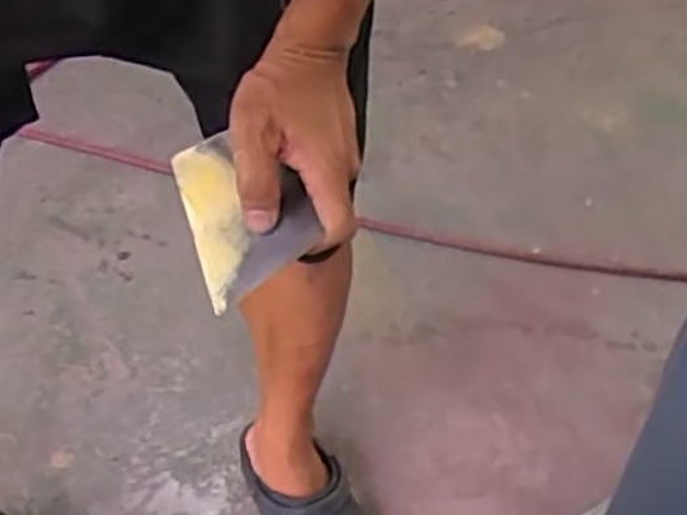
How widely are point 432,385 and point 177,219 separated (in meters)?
0.474

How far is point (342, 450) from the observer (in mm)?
1023

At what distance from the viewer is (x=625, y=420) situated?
113.9cm

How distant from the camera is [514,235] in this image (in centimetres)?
137.8

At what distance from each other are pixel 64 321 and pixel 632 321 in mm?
782

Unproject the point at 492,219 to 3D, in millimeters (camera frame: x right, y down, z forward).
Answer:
(233, -57, 1400)

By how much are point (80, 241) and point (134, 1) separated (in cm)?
79.5

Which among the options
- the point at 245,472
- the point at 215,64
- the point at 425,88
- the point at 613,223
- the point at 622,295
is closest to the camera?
the point at 215,64

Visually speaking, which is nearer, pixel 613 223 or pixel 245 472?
pixel 245 472

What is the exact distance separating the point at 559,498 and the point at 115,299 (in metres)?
0.648

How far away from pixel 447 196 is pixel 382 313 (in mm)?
288

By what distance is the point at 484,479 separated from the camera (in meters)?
1.033

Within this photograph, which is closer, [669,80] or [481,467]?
[481,467]

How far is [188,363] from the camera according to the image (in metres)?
1.139

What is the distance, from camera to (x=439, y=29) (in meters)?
1.824

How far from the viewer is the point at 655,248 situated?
1.399m

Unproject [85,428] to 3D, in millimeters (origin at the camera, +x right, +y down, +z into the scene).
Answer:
(-310, 205, 1037)

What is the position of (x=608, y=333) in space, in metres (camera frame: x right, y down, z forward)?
(0.367, 0.106, 1.226)

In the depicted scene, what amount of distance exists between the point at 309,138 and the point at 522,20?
152.4cm

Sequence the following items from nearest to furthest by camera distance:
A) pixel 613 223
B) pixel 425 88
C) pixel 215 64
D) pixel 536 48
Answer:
pixel 215 64 → pixel 613 223 → pixel 425 88 → pixel 536 48

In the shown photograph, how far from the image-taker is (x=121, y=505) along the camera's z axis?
3.165ft

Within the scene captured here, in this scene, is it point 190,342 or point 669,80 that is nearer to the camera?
point 190,342

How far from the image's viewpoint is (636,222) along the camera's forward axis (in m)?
1.448
